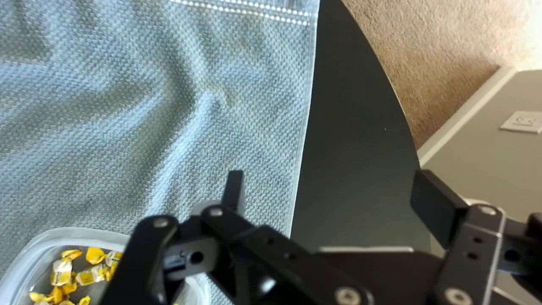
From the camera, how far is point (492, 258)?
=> 8.6 cm
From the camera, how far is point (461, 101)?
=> 119.4 cm
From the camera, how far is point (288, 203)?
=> 34.2 cm
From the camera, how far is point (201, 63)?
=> 29.9 cm
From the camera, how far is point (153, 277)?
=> 8.3 cm
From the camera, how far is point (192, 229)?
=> 11.3 cm
